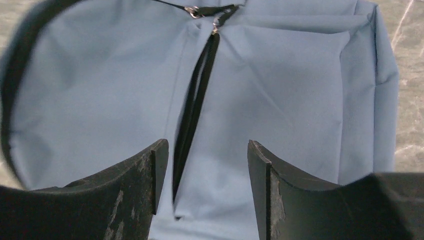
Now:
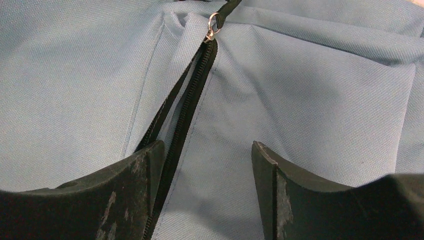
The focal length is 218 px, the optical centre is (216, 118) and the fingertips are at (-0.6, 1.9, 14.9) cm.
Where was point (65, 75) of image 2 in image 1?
[134, 69]
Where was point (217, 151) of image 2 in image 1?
[225, 104]
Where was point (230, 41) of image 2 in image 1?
[228, 35]
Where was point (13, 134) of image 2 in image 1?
[105, 104]
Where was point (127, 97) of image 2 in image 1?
[169, 76]
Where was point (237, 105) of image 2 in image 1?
[234, 72]
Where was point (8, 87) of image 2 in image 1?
[103, 79]
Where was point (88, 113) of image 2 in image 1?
[147, 89]
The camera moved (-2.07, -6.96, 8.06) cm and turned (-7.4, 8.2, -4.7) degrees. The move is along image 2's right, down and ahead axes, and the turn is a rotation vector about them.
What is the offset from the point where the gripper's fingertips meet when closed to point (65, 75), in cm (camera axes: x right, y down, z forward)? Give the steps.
In image 1: (134, 69)
Lens distortion: small
With the camera's turn undone = (134, 69) rotated by (7.4, -8.2, 4.7) degrees = (98, 25)
Parallax in y = 25 − 75 = -50 px
Pixels from centre = 25 − 118 = -93 px
Depth = (focal length × move down − pixels from centre × move ahead) ÷ parallax = (218 × (-6.96) − (-93) × 8.06) ÷ (-50) = (-1517.28 − (-749.58)) ÷ (-50) = -767.7 ÷ (-50) = 15.4 cm
Right of the camera = (x − centre x) × depth ÷ focal length = (65 − 216) × 15.4 ÷ 218 = -10.7 cm
Down from the camera = (y − centre y) × depth ÷ focal length = (75 − 118) × 15.4 ÷ 218 = -3.0 cm
Offset = (right, down, depth) − fingertips = (-10.7, -3.0, 15.4) − (-0.6, 1.9, 14.9) = (-10.1, -4.9, 0.5) cm
Between the fingers? no
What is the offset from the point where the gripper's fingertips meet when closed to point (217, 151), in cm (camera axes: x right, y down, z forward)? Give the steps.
In image 1: (225, 104)
Lens distortion: small
With the camera's turn undone = (225, 104) rotated by (7.4, -8.2, 4.7) degrees = (196, 75)
Parallax in y = 75 − 151 = -76 px
Pixels from centre = 75 − 118 = -43 px
Depth = (focal length × move down − pixels from centre × move ahead) ÷ parallax = (218 × (-6.96) − (-43) × 8.06) ÷ (-76) = (-1517.28 − (-346.58)) ÷ (-76) = -1170.7 ÷ (-76) = 15.4 cm
Right of the camera = (x − centre x) × depth ÷ focal length = (217 − 216) × 15.4 ÷ 218 = 0.1 cm
Down from the camera = (y − centre y) × depth ÷ focal length = (151 − 118) × 15.4 ÷ 218 = 2.3 cm
Offset = (right, down, depth) − fingertips = (0.1, 2.3, 15.4) − (-0.6, 1.9, 14.9) = (0.7, 0.4, 0.5) cm
Between the fingers? yes
